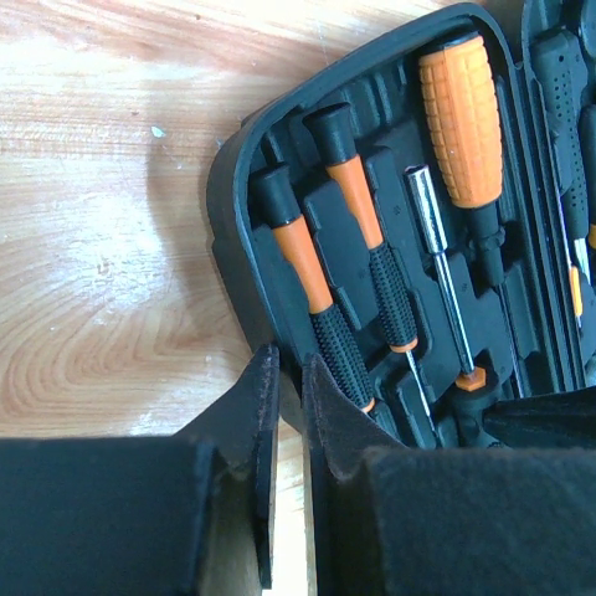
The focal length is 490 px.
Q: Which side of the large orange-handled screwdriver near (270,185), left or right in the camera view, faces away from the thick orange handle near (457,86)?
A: left
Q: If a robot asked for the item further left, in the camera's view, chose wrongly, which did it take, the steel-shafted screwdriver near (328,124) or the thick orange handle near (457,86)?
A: the thick orange handle
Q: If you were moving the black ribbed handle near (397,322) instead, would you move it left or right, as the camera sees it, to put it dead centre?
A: left
